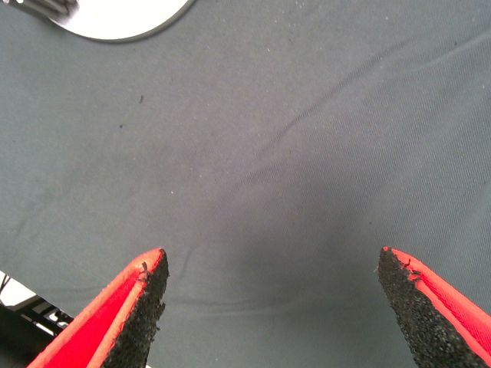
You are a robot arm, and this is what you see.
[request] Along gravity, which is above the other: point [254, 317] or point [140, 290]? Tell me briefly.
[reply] Point [140, 290] is higher.
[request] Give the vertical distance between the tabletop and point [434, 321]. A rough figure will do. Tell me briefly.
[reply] It's 128mm up.
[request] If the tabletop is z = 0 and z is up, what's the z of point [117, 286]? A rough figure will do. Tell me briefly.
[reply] It's 128mm up.
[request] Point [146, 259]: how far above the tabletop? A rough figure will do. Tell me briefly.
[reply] It's 117mm up.
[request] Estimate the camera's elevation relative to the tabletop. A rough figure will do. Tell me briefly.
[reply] The camera is at 193mm.
